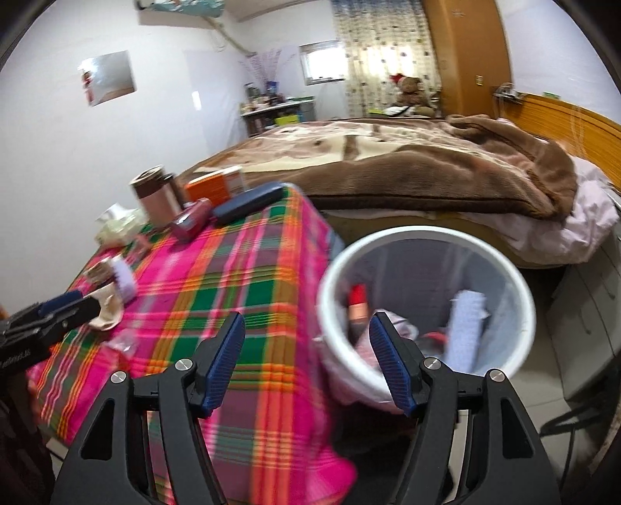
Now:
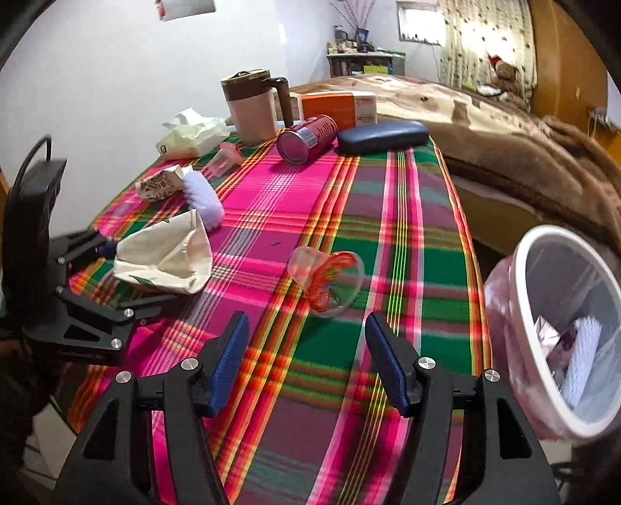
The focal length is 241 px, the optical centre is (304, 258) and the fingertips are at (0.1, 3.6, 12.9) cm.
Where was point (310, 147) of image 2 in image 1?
[189, 229]
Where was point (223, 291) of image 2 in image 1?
[135, 334]
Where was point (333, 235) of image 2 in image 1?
[197, 289]
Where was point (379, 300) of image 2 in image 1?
[212, 323]
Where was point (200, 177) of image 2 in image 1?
[124, 263]
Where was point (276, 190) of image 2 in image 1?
[170, 265]
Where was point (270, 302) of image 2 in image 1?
[158, 335]
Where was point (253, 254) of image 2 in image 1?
[152, 310]
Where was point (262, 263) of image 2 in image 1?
[156, 314]
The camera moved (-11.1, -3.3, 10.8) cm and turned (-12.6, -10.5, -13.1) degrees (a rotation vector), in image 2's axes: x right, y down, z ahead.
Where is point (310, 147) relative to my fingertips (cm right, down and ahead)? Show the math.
In image 1: (189, 229)
Lens distortion: too large to triangulate
Depth: about 27.9 cm
Right of the camera: about 0.8 cm
Down from the camera: about -13.9 cm
From the fingertips = (right, down, depth) - fingertips = (0.8, -13.9, 27.9) - (0.1, 3.6, 12.9) = (0.7, -17.5, 15.0) cm
Between the fingers? no
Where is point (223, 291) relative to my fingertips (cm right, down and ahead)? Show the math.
In image 1: (135, 334)
Lens distortion: too large to triangulate
Depth: about 17.9 cm
Right of the camera: about -6.3 cm
Down from the camera: about 2.6 cm
From the fingertips = (right, down, depth) - fingertips = (-6.3, 2.6, 17.9) - (0.1, 3.6, 12.9) = (-6.4, -1.0, 5.0) cm
Between the fingers? no
